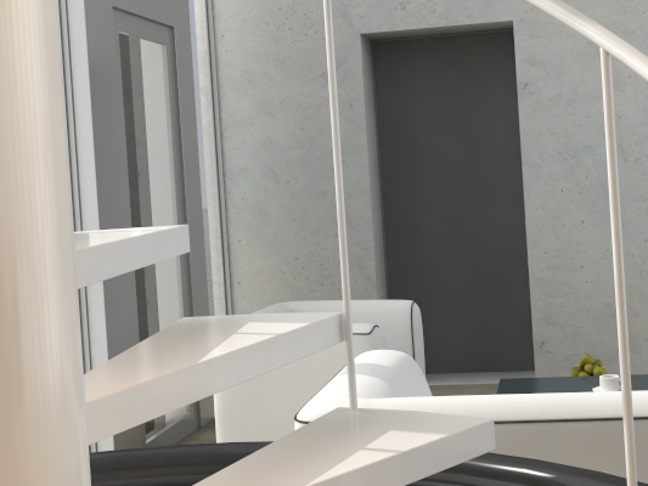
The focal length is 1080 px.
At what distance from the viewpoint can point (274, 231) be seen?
6524 millimetres

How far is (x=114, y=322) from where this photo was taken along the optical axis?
4.71m

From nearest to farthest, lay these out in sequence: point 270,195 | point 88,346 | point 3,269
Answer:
point 3,269 < point 88,346 < point 270,195

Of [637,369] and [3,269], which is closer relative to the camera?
[3,269]

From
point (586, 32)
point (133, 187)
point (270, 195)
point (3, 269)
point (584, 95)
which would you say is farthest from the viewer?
point (270, 195)

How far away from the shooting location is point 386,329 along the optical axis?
473 centimetres

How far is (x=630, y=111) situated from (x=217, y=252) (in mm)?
2549

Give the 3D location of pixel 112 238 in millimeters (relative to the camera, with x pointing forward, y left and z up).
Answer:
(1916, 371, 8)

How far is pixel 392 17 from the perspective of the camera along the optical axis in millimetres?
6271

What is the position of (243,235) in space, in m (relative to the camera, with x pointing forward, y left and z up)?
(6.56, 0.48, 0.05)

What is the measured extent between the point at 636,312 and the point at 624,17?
168cm

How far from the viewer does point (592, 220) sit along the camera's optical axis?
612cm

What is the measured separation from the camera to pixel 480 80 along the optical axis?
21.4 ft

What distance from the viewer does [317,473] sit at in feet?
5.89

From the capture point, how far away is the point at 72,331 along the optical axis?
4.37ft

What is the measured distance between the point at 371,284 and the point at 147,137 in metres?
1.80

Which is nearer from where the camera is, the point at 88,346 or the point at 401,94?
the point at 88,346

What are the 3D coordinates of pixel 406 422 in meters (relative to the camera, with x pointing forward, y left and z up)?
(2.10, -0.16, -0.35)

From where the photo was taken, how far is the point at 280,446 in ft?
6.53

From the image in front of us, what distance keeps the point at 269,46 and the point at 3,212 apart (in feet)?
17.4

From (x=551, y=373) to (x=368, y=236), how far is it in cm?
133

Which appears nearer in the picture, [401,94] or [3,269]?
[3,269]

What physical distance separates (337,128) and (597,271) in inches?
167
